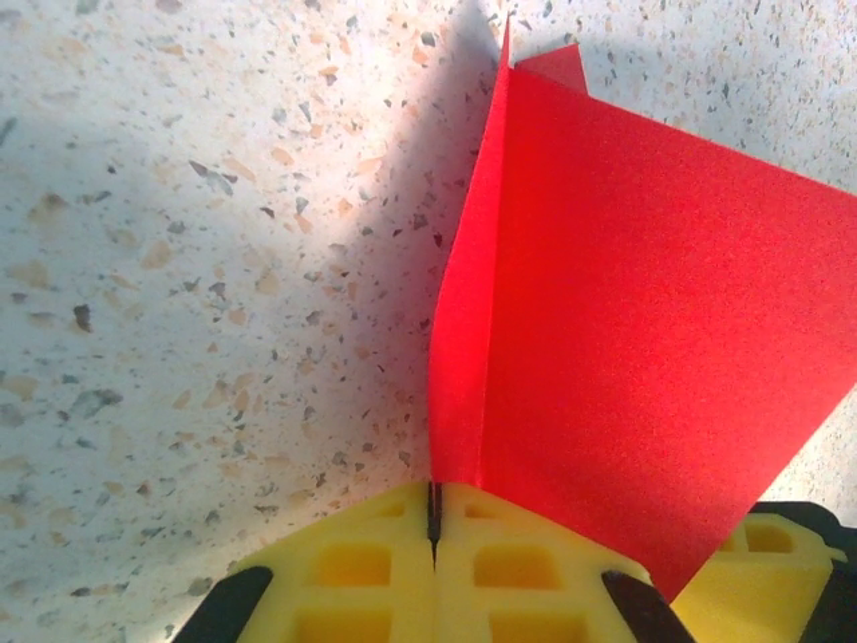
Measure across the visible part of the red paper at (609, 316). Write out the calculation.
Physical span ~ 6.8 cm
Edge pixels: (456, 239), (820, 424)
Span in the image = sqrt((820 - 456)**2 + (424 - 239)**2) = 408 px
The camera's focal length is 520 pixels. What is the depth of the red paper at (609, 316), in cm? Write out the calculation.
Depth = focal length * physical span / span in the image = 520 * 6.8 / 408 = 8.7 cm
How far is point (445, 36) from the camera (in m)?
0.094
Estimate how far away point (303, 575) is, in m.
0.063
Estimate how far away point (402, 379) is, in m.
0.103
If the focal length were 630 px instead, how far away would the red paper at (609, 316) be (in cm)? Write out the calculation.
Depth = focal length * physical span / span in the image = 630 * 6.8 / 408 = 10.5 cm
